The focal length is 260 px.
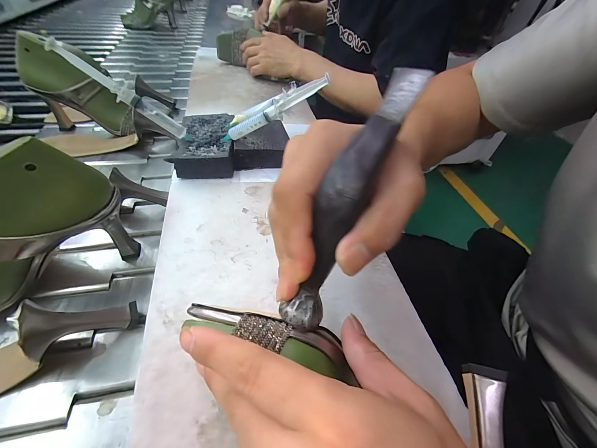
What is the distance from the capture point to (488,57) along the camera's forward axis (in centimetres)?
29.6

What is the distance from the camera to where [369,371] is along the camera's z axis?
0.14 meters

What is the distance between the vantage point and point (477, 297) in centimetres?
45.2

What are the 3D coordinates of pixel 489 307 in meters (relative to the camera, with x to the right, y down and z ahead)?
(0.326, 0.142, 0.441)

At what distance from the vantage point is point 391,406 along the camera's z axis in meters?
0.11

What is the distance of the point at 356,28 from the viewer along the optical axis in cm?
57.9

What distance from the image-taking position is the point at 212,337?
0.13 m

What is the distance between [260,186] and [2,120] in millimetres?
593

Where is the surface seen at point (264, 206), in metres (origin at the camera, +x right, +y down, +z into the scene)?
(-0.044, -0.023, 0.338)

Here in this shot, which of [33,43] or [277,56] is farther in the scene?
[277,56]

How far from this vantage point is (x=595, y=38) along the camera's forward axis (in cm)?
20.2

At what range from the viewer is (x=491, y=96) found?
27.5cm

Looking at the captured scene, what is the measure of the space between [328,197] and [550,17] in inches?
11.89

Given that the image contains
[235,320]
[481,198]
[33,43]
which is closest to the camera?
[235,320]

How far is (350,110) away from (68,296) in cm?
56.4

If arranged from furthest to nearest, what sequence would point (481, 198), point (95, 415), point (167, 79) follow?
point (481, 198), point (167, 79), point (95, 415)

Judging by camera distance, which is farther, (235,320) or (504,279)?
(504,279)

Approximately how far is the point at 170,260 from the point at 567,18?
0.43 m

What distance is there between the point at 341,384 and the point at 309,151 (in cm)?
11.3

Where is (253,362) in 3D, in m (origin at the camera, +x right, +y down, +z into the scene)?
(-0.020, 0.062, 0.116)

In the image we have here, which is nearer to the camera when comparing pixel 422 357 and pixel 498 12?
pixel 422 357

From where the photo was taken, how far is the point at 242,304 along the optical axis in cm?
24.6

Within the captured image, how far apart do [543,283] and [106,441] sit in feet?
1.43
